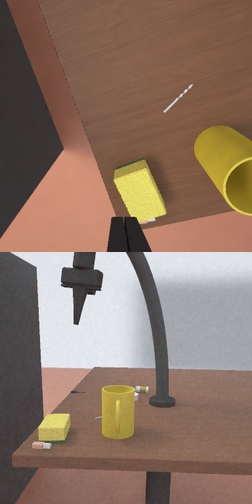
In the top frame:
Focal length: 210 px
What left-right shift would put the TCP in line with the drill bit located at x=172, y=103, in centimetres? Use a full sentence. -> With respect to the gripper tips, the lateral displacement of the drill bit located at x=172, y=103 is 10.5 cm to the right.
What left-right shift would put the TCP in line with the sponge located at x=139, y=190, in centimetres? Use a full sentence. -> With respect to the gripper tips, the lateral displacement of the sponge located at x=139, y=190 is 5.0 cm to the right.
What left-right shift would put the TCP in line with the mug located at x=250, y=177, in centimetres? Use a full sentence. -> With respect to the gripper tips, the lateral displacement of the mug located at x=250, y=177 is 21.0 cm to the right.
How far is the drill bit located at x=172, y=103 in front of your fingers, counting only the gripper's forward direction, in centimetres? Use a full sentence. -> Along the gripper's pointing direction, the drill bit located at x=172, y=103 lies ahead of the fingertips by 24.9 cm.
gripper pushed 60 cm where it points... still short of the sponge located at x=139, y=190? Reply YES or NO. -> NO.
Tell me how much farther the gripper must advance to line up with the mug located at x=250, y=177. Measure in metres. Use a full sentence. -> The remaining forward travel before the fingers are even with the mug located at x=250, y=177 is 0.200 m.
